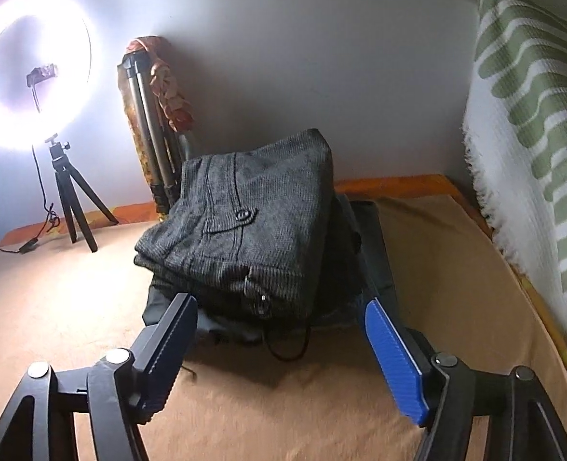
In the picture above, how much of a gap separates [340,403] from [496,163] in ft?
1.31

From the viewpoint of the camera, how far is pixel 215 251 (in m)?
0.29

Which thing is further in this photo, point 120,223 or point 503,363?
point 120,223

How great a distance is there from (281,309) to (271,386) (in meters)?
0.09

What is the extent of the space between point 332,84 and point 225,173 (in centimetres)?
24.7

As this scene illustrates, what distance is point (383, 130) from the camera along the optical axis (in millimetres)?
507

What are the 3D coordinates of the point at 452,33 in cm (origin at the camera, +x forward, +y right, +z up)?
(38.1, 30.6, 34.6)

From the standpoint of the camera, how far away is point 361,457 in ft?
0.65

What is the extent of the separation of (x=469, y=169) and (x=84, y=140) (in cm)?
72.4

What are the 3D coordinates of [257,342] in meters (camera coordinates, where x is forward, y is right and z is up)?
(0.274, -0.025, -0.109)

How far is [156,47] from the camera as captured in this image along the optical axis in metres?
0.38

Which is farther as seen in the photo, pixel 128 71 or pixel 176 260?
pixel 128 71

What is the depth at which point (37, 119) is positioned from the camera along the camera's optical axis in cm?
34.5

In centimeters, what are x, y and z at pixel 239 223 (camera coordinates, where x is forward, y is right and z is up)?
(33.1, -4.9, 0.8)

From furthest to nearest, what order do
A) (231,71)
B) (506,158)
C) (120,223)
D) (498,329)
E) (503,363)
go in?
(120,223), (231,71), (506,158), (498,329), (503,363)

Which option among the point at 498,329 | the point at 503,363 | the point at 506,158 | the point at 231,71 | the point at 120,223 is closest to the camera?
the point at 503,363

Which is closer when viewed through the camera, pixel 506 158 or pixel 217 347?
pixel 217 347

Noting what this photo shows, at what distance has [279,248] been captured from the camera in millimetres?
269

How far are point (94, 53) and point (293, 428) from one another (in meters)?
0.62

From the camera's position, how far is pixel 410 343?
8.2 centimetres

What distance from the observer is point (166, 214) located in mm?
517

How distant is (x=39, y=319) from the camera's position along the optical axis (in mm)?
341

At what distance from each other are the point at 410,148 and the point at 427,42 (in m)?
0.21
